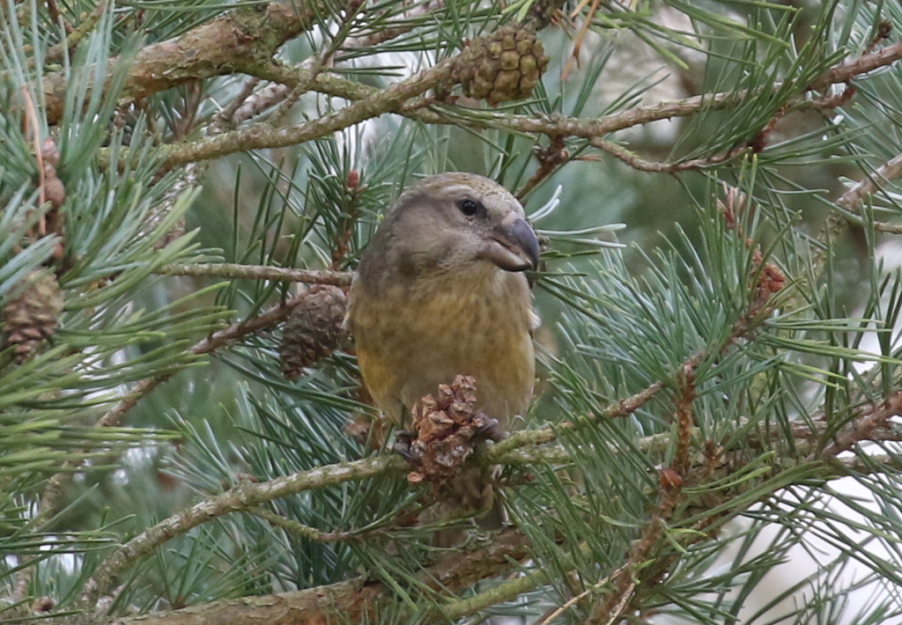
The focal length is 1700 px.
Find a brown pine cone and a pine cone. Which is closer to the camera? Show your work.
Brown pine cone: at (313, 329), depth: about 67.9 cm
Pine cone: at (447, 432), depth: about 58.9 cm
Depths: 58.9 < 67.9
Answer: pine cone
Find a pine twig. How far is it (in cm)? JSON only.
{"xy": [258, 273], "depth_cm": 60.1}
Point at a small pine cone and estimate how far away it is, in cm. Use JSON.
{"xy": [501, 65], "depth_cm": 52.6}
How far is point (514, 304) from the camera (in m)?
0.77
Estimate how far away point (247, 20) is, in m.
0.56
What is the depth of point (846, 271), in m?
0.99
